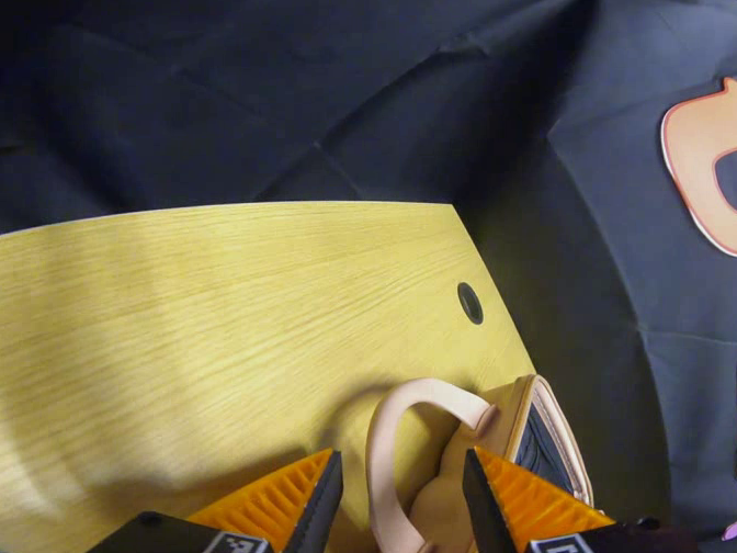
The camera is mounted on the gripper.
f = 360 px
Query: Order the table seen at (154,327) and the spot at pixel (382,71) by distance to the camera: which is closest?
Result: table seen at (154,327)
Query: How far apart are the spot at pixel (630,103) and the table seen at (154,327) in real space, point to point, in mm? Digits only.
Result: 543
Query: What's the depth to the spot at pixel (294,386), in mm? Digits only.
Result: 143
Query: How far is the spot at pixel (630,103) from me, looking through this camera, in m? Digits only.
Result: 0.309
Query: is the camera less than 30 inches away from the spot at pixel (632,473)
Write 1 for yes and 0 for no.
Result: 1
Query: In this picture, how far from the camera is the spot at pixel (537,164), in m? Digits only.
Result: 0.400
